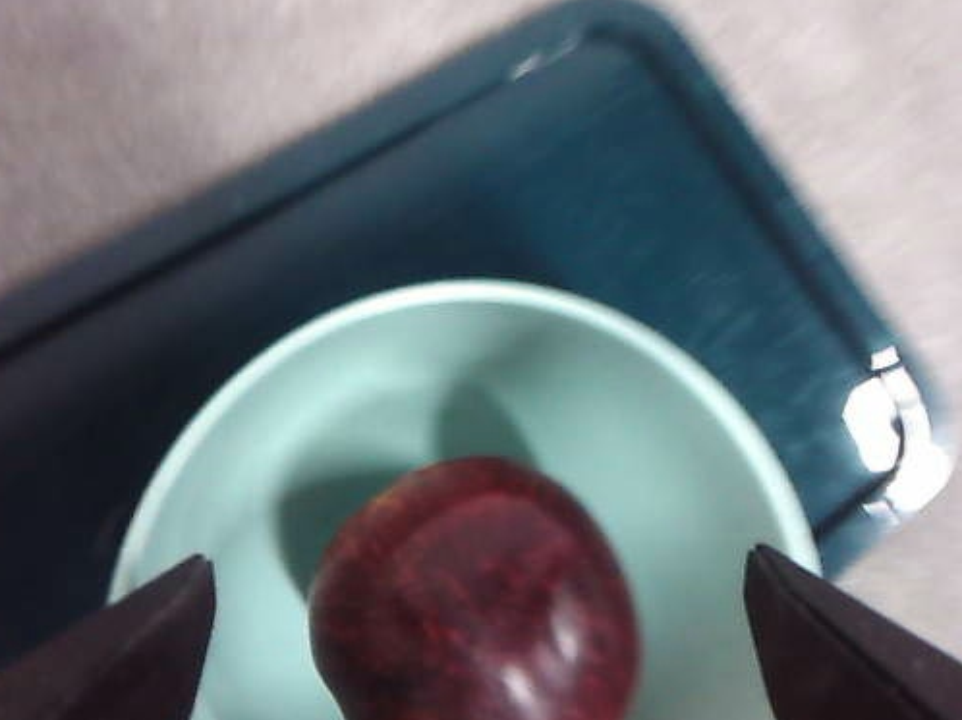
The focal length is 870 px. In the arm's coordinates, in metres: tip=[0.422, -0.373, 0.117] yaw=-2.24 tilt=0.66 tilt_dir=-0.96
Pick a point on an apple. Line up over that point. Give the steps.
Apple: pixel (476, 647)
Spot straight below the gripper: (457, 580)
Offset right in the picture ≈ 0.003 m
Offset up in the picture ≈ -0.010 m
Picture right, in the arm's axes = (cos(yaw), sin(yaw)) = (cos(-2.24), sin(-2.24)) = (-0.620, -0.784)
Picture up, in the arm's axes = (-sin(yaw), cos(yaw)) = (0.784, -0.620)
Move = offset right × picture right + offset up × picture up = 0.003 × (-0.620, -0.784) + (-0.010) × (0.784, -0.620) = (-0.010, 0.004) m
Goal = tip + move = (0.422, -0.373) + (-0.010, 0.004) = (0.412, -0.369) m
Distance to move = √((-0.010)² + 0.004²) = 0.011 m
Lined up to begin with (within 0.02 m)? 0.011 < 0.02, so yes
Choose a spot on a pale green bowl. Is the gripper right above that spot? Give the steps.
Pale green bowl: pixel (412, 377)
Spot straight below the gripper: (457, 580)
Offset right in the picture ≈ -0.003 m
Offset up in the picture ≈ 0.046 m
Picture right, in the arm's axes = (cos(yaw), sin(yaw)) = (cos(-2.24), sin(-2.24)) = (-0.620, -0.784)
Picture up, in the arm's axes = (-sin(yaw), cos(yaw)) = (0.784, -0.620)
Move = offset right × picture right + offset up × picture up = -0.003 × (-0.620, -0.784) + 0.046 × (0.784, -0.620) = (0.038, -0.026) m
Goal = tip + move = (0.422, -0.373) + (0.038, -0.026) = (0.460, -0.399) m
Distance to move = √(0.038² + (-0.026)²) = 0.046 m
Lined up (within 0.02 m)? 0.046 ≥ 0.02, so no
